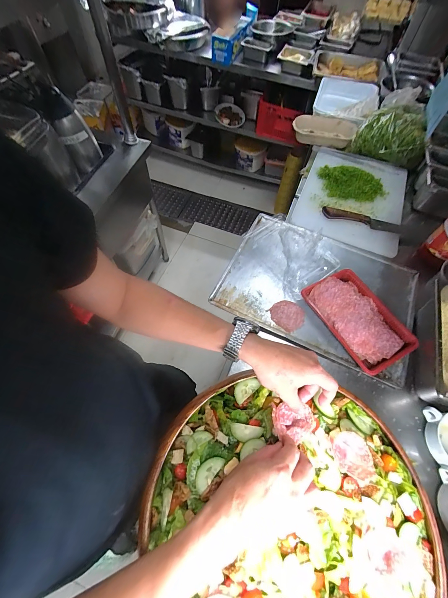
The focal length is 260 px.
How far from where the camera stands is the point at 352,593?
0.294 meters

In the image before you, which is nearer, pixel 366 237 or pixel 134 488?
pixel 134 488

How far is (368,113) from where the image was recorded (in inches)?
37.17

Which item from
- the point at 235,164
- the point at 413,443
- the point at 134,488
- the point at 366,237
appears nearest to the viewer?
the point at 134,488

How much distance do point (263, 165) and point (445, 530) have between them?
214.8cm

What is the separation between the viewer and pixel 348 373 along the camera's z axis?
1.777ft

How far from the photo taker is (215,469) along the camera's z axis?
341mm

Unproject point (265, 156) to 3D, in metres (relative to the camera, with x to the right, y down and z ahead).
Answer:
(0.326, -1.122, 2.008)

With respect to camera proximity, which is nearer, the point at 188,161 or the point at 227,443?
the point at 227,443

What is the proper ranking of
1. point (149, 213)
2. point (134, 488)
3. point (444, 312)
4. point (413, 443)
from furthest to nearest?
point (149, 213)
point (444, 312)
point (413, 443)
point (134, 488)

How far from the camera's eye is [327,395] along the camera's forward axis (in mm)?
362

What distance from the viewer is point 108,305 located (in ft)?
1.150

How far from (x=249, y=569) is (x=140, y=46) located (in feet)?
7.690

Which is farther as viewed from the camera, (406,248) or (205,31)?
(205,31)

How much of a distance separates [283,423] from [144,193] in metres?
1.811

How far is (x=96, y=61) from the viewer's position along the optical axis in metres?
2.045

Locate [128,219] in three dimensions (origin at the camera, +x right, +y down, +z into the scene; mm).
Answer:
(-670, -555, 1795)

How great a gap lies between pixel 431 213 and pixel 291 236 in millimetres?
459

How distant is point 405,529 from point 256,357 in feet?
0.934

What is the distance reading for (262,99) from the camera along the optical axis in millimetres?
1688

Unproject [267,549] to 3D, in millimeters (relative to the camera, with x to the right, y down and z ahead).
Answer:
(52, 297, 304)

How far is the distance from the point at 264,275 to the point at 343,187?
1.435ft

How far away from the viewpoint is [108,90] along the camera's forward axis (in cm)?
212.5
